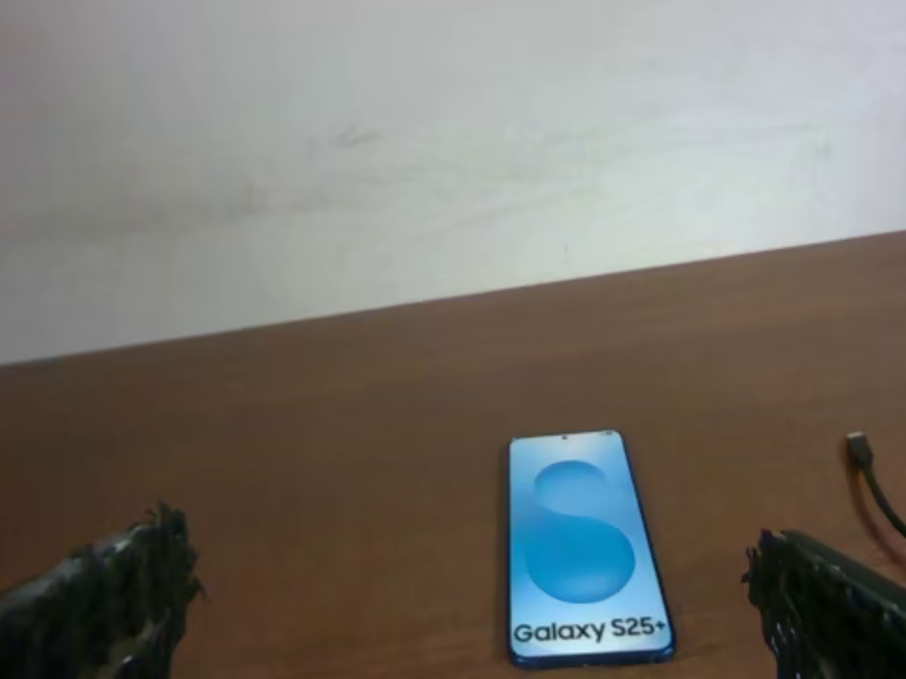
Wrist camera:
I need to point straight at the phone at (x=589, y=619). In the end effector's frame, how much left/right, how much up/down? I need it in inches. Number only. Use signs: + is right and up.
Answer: (1.9, -6.6)
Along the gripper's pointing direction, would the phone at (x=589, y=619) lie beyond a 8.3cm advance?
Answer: yes
